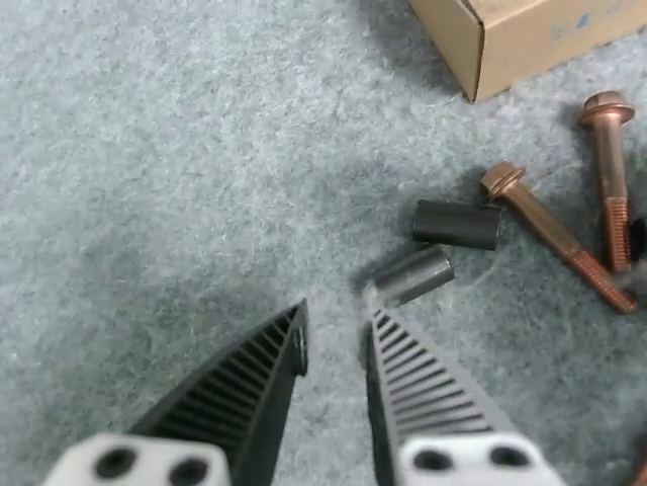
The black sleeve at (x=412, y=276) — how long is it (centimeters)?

3.0 centimeters

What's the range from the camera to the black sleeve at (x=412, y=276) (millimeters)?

180 millimeters

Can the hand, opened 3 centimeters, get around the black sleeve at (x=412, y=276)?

yes

